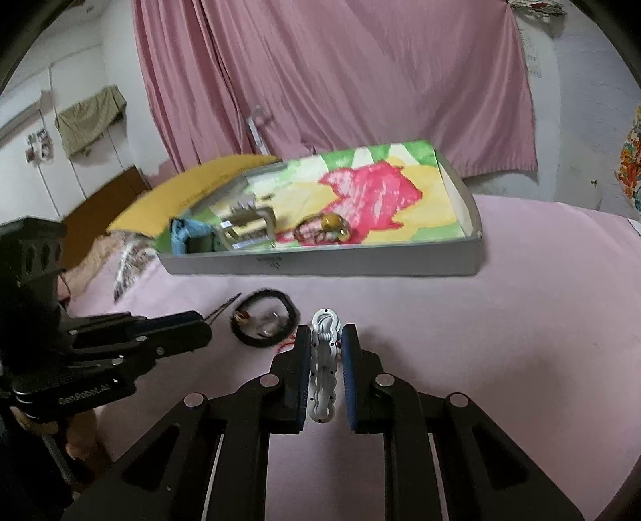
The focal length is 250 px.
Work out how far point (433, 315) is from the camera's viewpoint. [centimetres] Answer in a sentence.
The camera is separated from point (433, 315) by 15.1 centimetres.
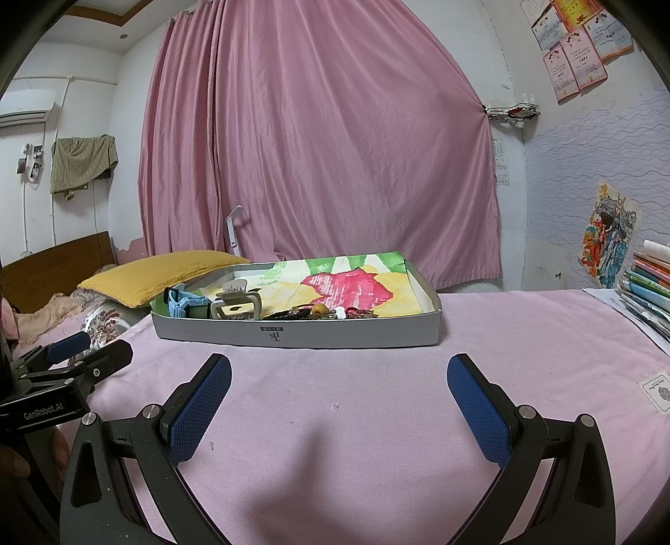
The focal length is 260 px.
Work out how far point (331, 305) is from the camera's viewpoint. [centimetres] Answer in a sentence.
The camera is separated from point (331, 305) by 34.6 centimetres.
